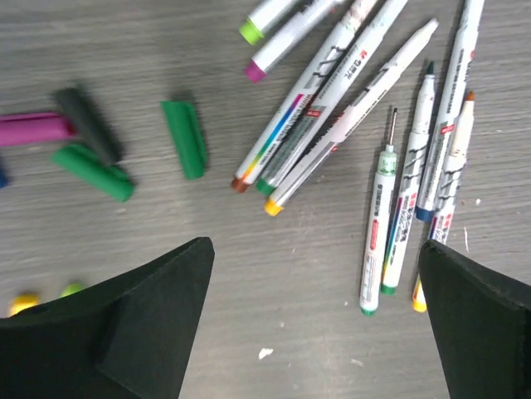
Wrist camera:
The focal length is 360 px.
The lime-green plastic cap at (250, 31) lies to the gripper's left.
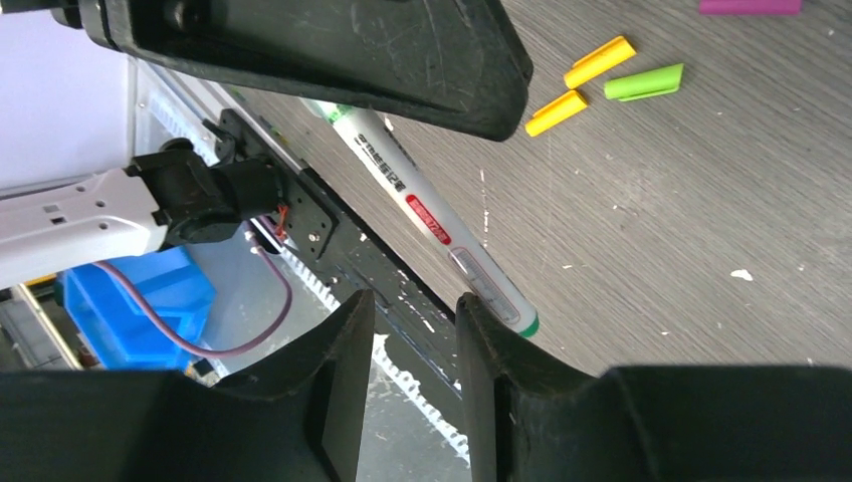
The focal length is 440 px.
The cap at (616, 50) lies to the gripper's right.
